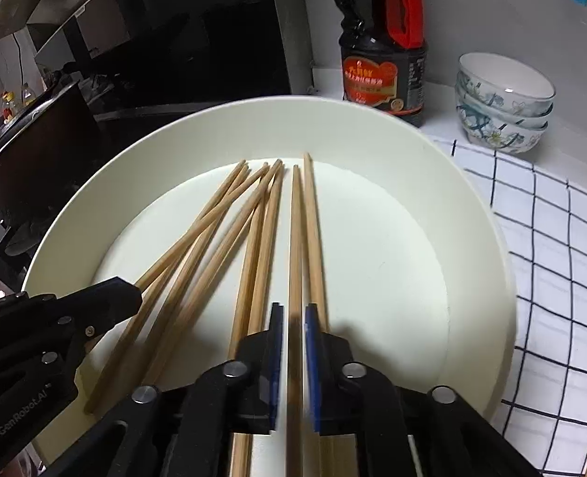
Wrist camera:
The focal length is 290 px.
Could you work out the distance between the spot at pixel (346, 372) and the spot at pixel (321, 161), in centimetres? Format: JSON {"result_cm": 18.8}
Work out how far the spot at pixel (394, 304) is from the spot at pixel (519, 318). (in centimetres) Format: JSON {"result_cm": 10.5}
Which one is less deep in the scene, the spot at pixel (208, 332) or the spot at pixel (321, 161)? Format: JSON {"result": "spot at pixel (208, 332)"}
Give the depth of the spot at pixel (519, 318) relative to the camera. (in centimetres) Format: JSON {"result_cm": 15.2}
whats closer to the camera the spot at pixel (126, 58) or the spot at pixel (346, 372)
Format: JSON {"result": "spot at pixel (346, 372)"}
